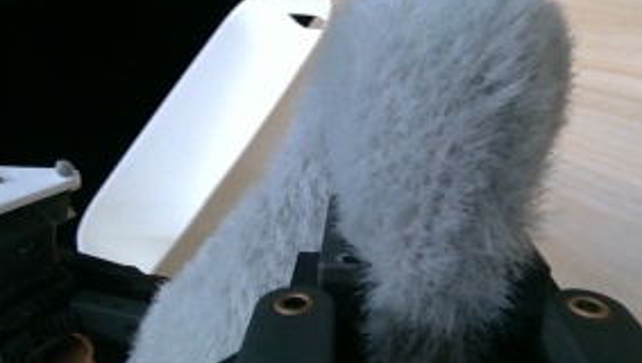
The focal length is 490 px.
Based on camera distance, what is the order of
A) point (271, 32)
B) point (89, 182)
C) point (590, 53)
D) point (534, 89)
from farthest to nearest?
1. point (89, 182)
2. point (271, 32)
3. point (590, 53)
4. point (534, 89)

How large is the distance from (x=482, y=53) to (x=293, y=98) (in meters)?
0.254

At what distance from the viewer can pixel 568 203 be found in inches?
9.71

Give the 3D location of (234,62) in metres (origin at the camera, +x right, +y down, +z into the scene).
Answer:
(-0.084, -0.117, 0.497)

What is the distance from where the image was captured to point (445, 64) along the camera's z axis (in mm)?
76

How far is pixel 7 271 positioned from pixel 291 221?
167 millimetres

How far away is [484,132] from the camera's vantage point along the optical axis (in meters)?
0.074

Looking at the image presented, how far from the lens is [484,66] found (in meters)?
0.075

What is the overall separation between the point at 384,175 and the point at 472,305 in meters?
0.025

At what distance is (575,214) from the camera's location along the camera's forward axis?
0.241m

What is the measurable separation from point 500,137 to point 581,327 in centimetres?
3.0

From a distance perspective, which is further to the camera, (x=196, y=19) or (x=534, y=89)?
(x=196, y=19)

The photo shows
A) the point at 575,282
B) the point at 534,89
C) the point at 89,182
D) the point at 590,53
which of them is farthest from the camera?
the point at 89,182

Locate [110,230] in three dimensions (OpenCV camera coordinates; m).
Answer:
(-0.198, 0.046, 0.483)

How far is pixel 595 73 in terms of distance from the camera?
0.274 meters

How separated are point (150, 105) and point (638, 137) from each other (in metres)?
0.997

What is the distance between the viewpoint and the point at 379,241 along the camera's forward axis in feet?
0.261

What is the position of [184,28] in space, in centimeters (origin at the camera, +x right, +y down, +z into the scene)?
(-28.2, -32.0, 106.0)

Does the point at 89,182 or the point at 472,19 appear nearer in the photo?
the point at 472,19

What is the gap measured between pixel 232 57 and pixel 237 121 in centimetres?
6.4

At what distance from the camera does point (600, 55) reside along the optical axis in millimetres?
278

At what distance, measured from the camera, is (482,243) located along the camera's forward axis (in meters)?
0.075

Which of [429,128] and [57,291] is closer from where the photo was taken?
[429,128]
